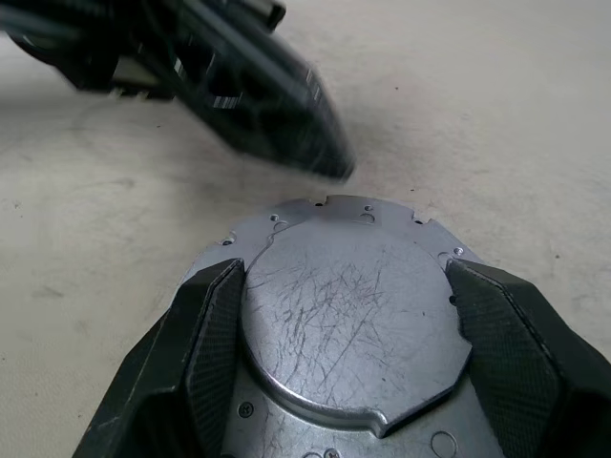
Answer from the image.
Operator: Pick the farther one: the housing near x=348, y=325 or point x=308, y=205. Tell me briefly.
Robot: I'd go with point x=308, y=205.
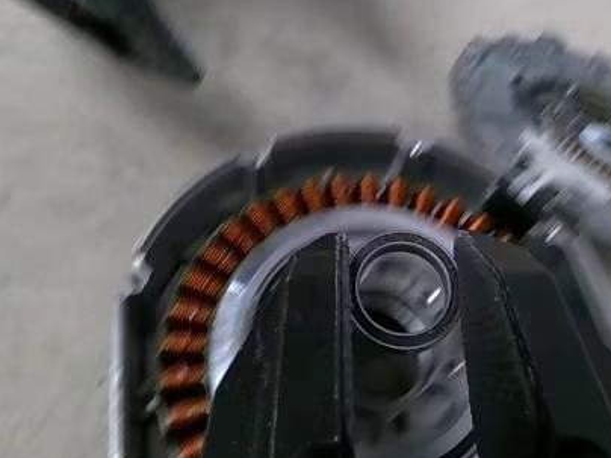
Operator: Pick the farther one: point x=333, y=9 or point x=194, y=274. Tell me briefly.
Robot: I'd go with point x=333, y=9.
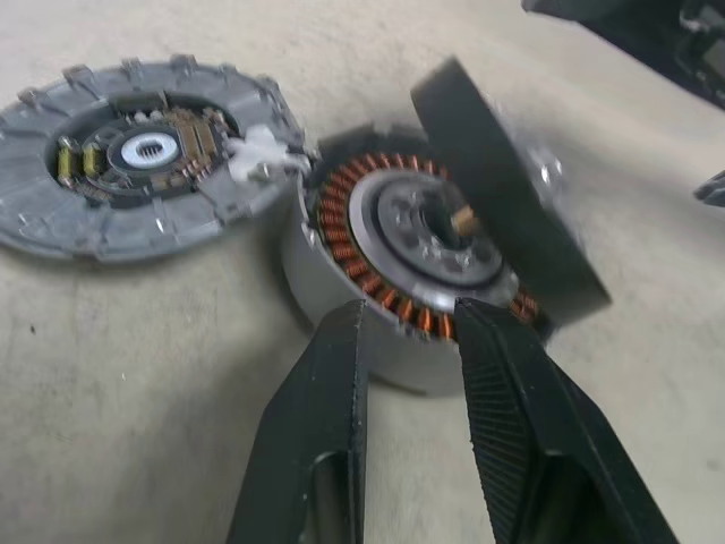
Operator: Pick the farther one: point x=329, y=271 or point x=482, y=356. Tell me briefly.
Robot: I'd go with point x=329, y=271.
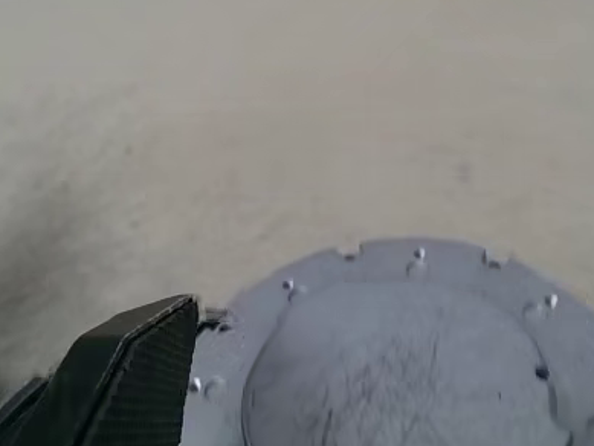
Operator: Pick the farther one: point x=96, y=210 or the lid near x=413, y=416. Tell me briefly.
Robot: I'd go with point x=96, y=210.
